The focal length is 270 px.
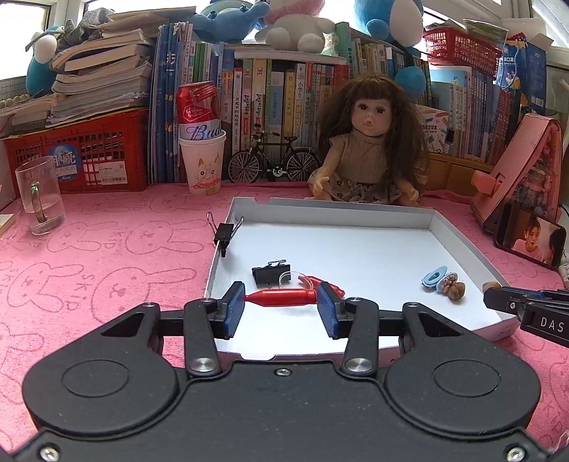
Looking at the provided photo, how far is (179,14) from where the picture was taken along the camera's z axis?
342mm

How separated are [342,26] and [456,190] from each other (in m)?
0.436

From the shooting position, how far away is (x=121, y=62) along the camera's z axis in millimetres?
317

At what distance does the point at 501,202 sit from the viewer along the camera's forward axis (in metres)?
0.342

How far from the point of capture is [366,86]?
0.348 meters

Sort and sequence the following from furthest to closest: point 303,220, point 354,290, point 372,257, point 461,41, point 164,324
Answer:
point 461,41 > point 303,220 > point 372,257 > point 354,290 > point 164,324

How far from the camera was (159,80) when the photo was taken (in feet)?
1.212

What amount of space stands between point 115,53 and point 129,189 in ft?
0.820

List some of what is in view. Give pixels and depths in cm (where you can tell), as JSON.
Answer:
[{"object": "black binder clip", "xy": [271, 273], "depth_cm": 23.8}, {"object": "shallow white cardboard tray", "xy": [334, 210], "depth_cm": 34.9}, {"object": "pink bunny-print cloth", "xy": [89, 277], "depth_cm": 22.0}, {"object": "small clear glass dome", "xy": [293, 278]}, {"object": "beige dress", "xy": [370, 142], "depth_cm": 39.7}]

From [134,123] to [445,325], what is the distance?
47.4 centimetres

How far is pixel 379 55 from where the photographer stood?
1.471 feet

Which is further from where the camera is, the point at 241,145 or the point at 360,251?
the point at 241,145

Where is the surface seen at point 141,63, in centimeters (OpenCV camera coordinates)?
(-23.6, -26.9, 33.7)

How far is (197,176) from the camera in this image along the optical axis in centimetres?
40.2

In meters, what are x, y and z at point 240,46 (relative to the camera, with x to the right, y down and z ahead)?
(-0.075, -0.320, 0.397)

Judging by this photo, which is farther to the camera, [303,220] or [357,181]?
[357,181]

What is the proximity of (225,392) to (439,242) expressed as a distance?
37.2 centimetres

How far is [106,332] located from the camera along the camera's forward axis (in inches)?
2.73
